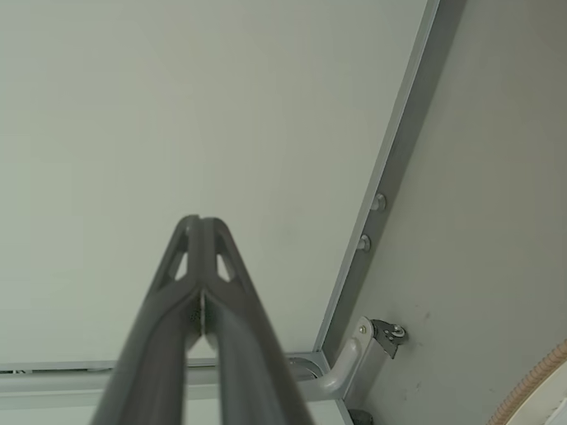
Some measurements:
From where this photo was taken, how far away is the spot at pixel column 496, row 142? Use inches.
25.1 in or so.
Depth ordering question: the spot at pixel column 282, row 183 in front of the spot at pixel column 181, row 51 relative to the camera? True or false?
false
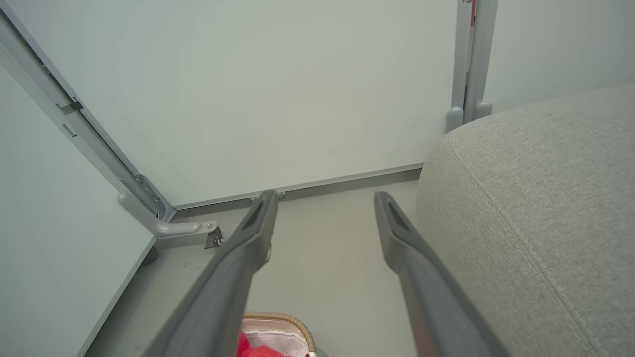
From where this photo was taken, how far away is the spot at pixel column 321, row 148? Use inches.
27.7 in or so.
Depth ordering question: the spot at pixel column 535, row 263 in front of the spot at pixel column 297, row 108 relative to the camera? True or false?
true
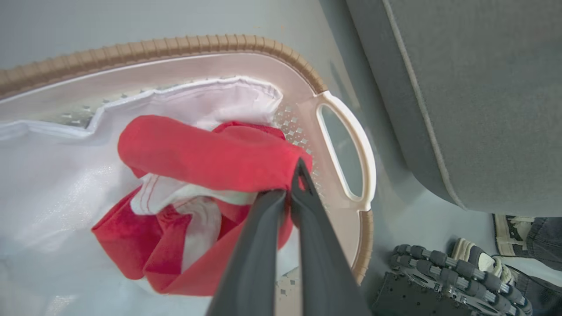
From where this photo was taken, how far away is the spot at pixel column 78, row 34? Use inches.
8.9 in or so.
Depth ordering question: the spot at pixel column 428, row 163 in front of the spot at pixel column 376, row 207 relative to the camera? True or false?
true
